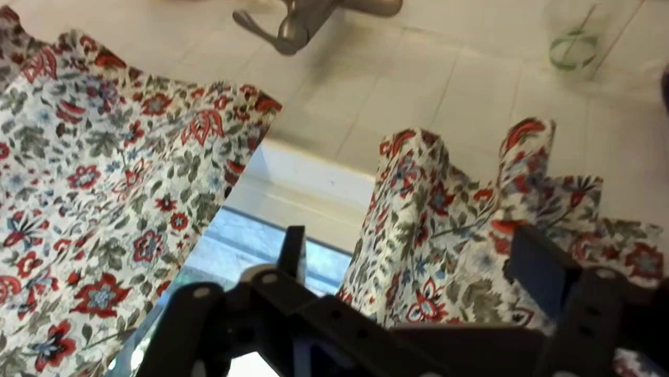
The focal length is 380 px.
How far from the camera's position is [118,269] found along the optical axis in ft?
1.263

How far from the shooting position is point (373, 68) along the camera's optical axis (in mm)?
652

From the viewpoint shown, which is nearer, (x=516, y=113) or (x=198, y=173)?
(x=198, y=173)

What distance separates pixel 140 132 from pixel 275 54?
270mm

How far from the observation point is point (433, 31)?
2.236 ft

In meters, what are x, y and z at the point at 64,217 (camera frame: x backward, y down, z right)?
(-0.455, 0.032, -0.324)

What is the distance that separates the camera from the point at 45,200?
45.9cm

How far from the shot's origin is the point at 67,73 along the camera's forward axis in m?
0.508

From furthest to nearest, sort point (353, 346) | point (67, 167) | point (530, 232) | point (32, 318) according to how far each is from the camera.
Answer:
point (67, 167), point (32, 318), point (530, 232), point (353, 346)

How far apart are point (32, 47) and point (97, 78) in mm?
97

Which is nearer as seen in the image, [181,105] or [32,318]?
[32,318]

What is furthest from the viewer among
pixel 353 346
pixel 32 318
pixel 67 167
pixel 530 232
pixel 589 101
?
pixel 589 101

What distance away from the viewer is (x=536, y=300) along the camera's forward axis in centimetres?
14.0

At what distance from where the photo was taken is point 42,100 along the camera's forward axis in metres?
0.486

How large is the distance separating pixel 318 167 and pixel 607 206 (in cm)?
38.1

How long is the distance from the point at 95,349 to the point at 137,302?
0.168 ft

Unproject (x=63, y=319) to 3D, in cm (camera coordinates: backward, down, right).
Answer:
(-35.6, 11.9, -25.3)

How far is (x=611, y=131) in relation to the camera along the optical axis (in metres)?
0.578

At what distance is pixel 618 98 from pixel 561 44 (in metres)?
0.133

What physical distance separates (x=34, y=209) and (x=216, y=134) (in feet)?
0.750

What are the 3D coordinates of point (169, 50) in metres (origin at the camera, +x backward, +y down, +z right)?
(-0.669, -0.244, -0.292)

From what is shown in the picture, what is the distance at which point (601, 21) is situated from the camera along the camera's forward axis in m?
0.576

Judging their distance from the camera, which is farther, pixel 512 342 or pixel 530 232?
pixel 530 232
